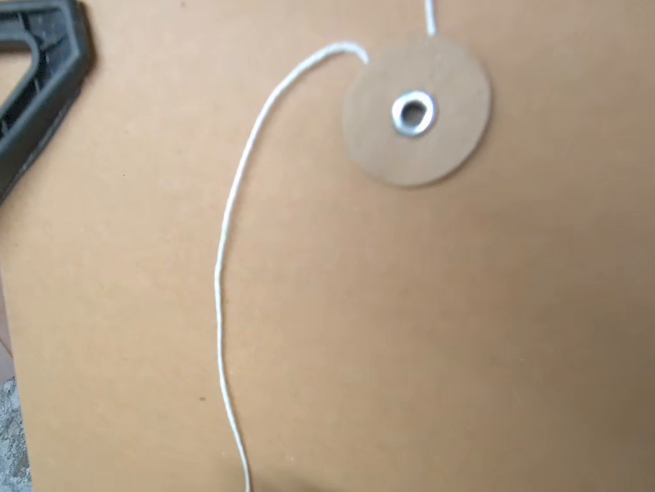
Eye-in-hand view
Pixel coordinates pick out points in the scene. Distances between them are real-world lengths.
[INFO] measured distance the spot at pixel (x=330, y=355) to the spot at pixel (x=577, y=348): 43mm
[INFO] distance from camera to the spot at pixel (x=474, y=255): 89mm
[INFO] depth to the spot at pixel (x=500, y=154): 86mm
[INFO] the spot at pixel (x=102, y=107) depth: 102mm
[INFO] lens-to-spot at pixel (x=520, y=360) distance: 89mm
[INFO] the spot at pixel (x=577, y=348) observed depth: 87mm
[INFO] lens-to-spot at pixel (x=324, y=355) distance: 97mm
